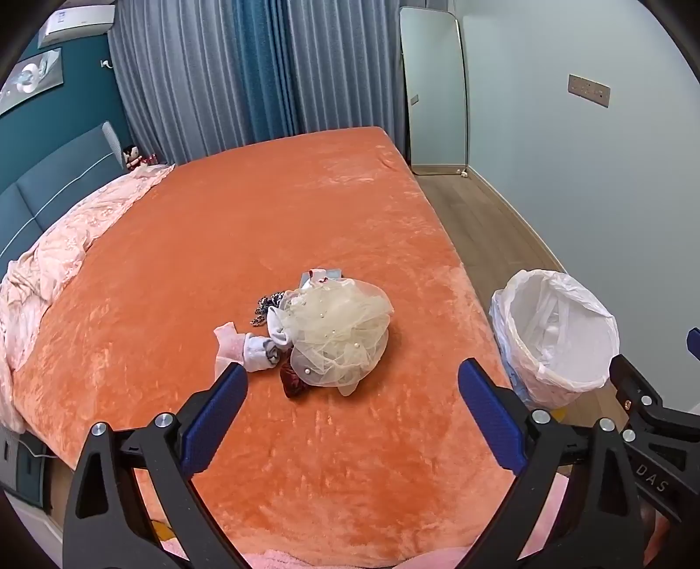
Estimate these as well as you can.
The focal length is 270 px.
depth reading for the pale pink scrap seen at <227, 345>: 345 mm
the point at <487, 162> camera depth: 1627 mm
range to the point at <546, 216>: 1109 mm
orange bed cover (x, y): <307, 210>
